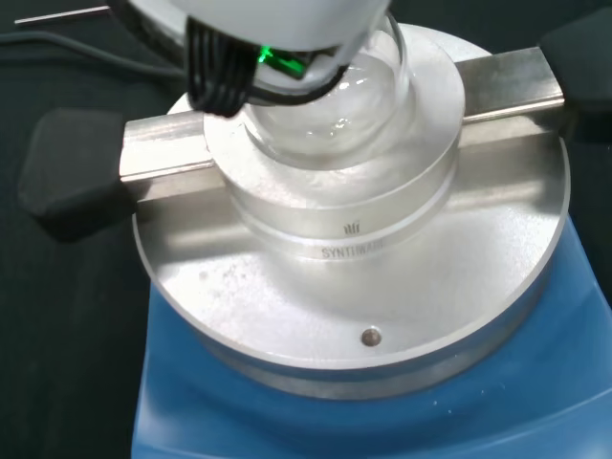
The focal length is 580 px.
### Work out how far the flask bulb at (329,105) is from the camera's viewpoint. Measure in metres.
Estimated at 0.154 meters.

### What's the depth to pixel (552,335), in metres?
The camera is 0.192 meters from pixel (552,335).

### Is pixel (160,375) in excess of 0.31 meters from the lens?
no

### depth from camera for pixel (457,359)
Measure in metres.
0.178 meters or so.

